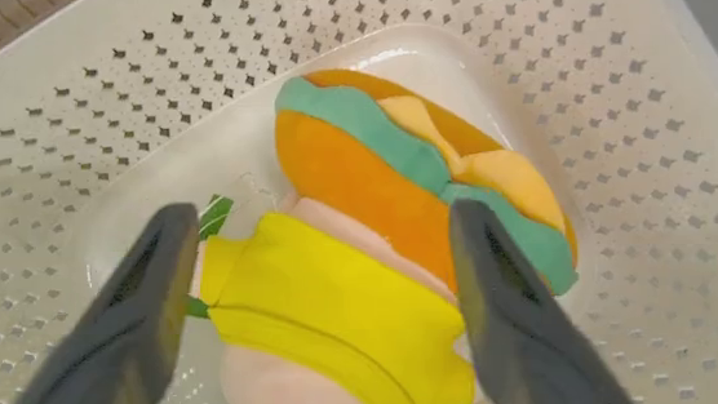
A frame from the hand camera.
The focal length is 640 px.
Give me the range from the camera to the surface at [664, 239].
[A] 259 millimeters
[B] 181 millimeters

A

which one closer to camera, the surface at [430, 78] or the surface at [307, 309]?
[A] the surface at [430, 78]
[B] the surface at [307, 309]

B

Give the depth of the surface at [234, 25] relative to the camera.
[A] 385 millimeters
[B] 255 millimeters
[C] 112 millimeters
[D] 169 millimeters

B

Which of the two, the surface at [468, 92] or the surface at [251, 298], is further from the camera?
[A] the surface at [468, 92]
[B] the surface at [251, 298]

A

Estimate, in the real 3D scene, the distance from the surface at [468, 92] to the surface at [234, 25].
[A] 132 millimeters
[B] 63 millimeters

A

